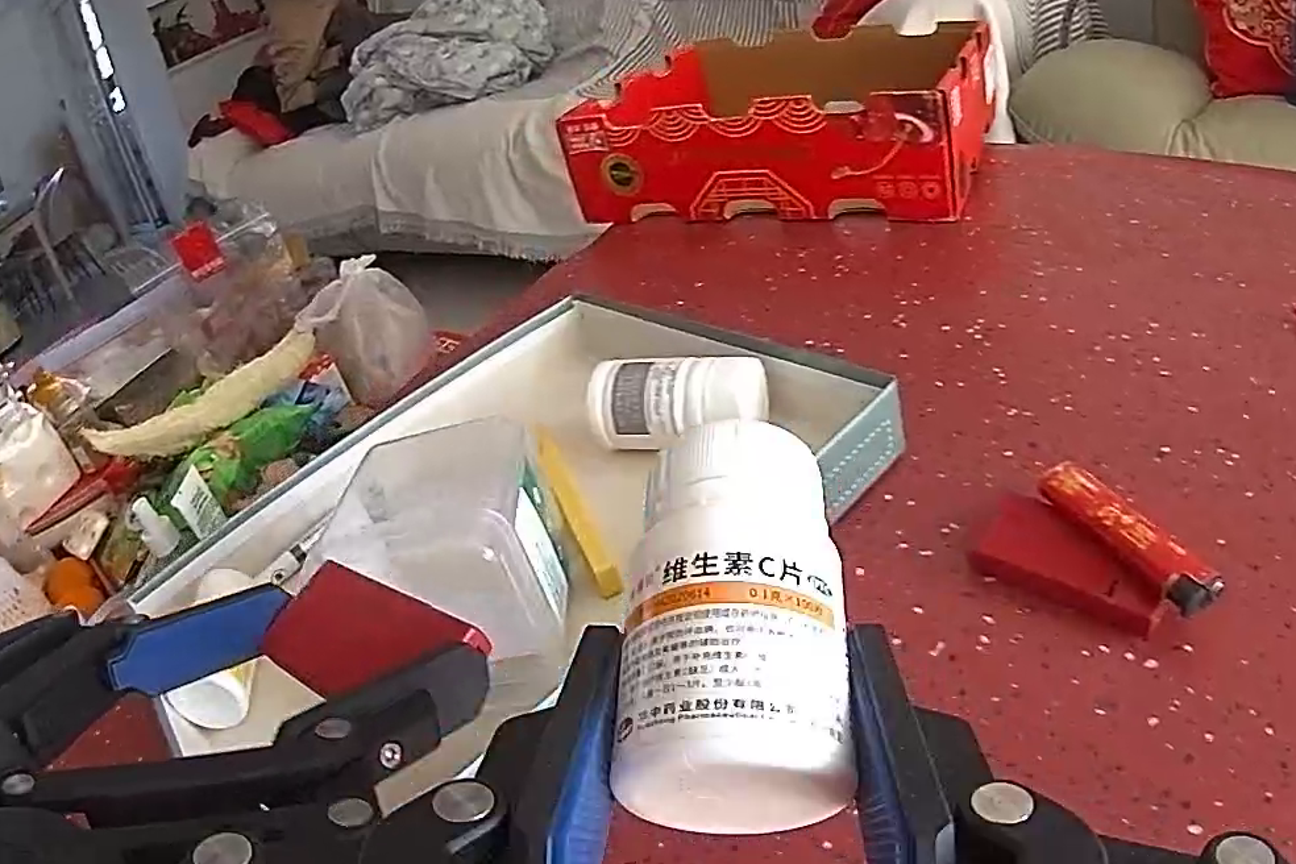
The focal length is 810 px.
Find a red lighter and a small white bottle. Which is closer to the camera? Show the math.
Red lighter: pixel (1067, 486), depth ≈ 26.7 cm
Small white bottle: pixel (738, 677), depth ≈ 9.5 cm
Depths: 9.5 < 26.7
Closer: small white bottle
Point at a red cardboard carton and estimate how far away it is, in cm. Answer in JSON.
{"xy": [796, 124], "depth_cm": 49.9}
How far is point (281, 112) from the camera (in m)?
2.223
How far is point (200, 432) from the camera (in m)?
0.627
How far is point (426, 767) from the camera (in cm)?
24.0
